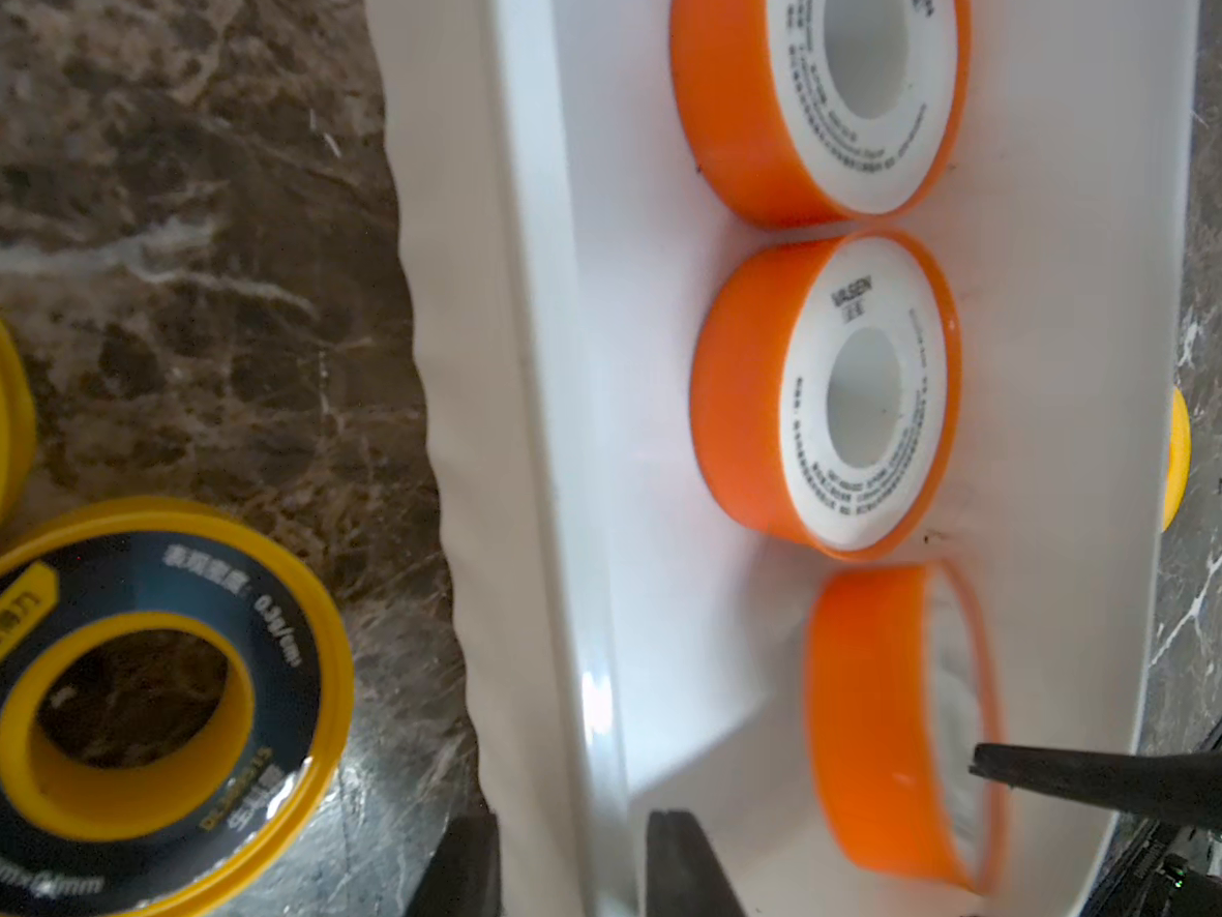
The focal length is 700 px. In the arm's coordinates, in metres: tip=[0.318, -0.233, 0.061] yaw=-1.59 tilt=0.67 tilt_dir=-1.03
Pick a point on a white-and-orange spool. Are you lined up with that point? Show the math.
White-and-orange spool: pixel (822, 1)
Spot straight below the gripper: (426, 697)
Offset right in the image ≈ 0.075 m
Offset up in the image ≈ 0.126 m
Image right, in the arm's axes = (cos(yaw), sin(yaw)) = (cos(-1.59), sin(-1.59)) = (-0.019, -1.000)
Image up, in the arm's axes = (-sin(yaw), cos(yaw)) = (1.000, -0.019)
Move = offset right · image right + offset up · image up = 0.075 · (-0.019, -1.000) + 0.126 · (1.000, -0.019) = (0.125, -0.077) m
New position = tip + move = (0.318, -0.233) + (0.125, -0.077) = (0.443, -0.310) m
Length of the move = √(0.125² + (-0.077)²) = 0.147 m
Lined up (within 0.02 m)? 0.147 ≥ 0.02, so no
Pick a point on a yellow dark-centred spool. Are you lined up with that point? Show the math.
Yellow dark-centred spool: pixel (50, 855)
Spot straight below the gripper: (426, 697)
Offset right in the image ≈ -0.059 m
Offset up in the image ≈ 0.003 m
Image right, in the arm's axes = (cos(yaw), sin(yaw)) = (cos(-1.59), sin(-1.59)) = (-0.019, -1.000)
Image up, in the arm's axes = (-sin(yaw), cos(yaw)) = (1.000, -0.019)
Move = offset right · image right + offset up · image up = -0.059 · (-0.019, -1.000) + 0.003 · (1.000, -0.019) = (0.004, 0.059) m
New position = tip + move = (0.318, -0.233) + (0.004, 0.059) = (0.322, -0.174) m
Length of the move = √(0.004² + 0.059²) = 0.059 m
Lined up (within 0.02 m)? 0.059 ≥ 0.02, so no
